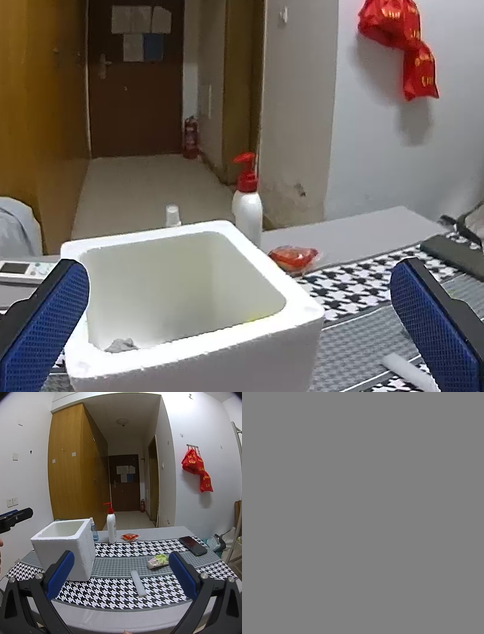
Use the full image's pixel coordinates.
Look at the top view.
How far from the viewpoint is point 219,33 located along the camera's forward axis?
2975 millimetres

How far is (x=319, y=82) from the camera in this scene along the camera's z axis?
1607 millimetres

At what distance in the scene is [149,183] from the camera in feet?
10.38

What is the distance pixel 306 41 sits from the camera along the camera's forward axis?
1.66 m

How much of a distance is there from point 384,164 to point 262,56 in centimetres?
103.7

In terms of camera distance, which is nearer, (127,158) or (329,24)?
(329,24)

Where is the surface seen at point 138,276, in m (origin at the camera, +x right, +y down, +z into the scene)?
(-0.102, 0.081, 0.347)

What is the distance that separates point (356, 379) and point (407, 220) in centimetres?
49.1

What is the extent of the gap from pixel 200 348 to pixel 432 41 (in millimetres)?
1912

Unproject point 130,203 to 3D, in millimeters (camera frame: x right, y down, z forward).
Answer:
(-852, 68, 2715)

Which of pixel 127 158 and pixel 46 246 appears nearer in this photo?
pixel 46 246

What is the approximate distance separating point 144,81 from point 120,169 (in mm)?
1003

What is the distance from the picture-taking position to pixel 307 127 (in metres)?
1.77

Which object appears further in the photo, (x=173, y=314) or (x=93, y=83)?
(x=93, y=83)

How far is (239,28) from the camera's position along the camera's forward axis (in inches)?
106.79

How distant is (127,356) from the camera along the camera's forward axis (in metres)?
0.20

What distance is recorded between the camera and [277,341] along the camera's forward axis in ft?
0.75
